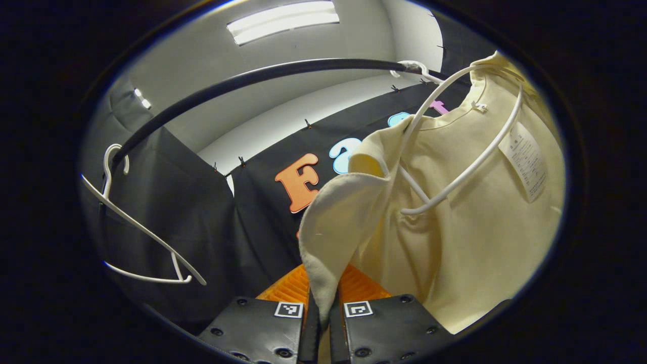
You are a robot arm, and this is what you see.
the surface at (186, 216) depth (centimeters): 52.7
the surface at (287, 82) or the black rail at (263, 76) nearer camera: black rail at (263, 76)
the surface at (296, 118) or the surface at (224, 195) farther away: surface at (296, 118)
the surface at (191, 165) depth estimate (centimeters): 69.1
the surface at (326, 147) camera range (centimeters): 91.5
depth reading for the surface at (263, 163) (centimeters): 103.6
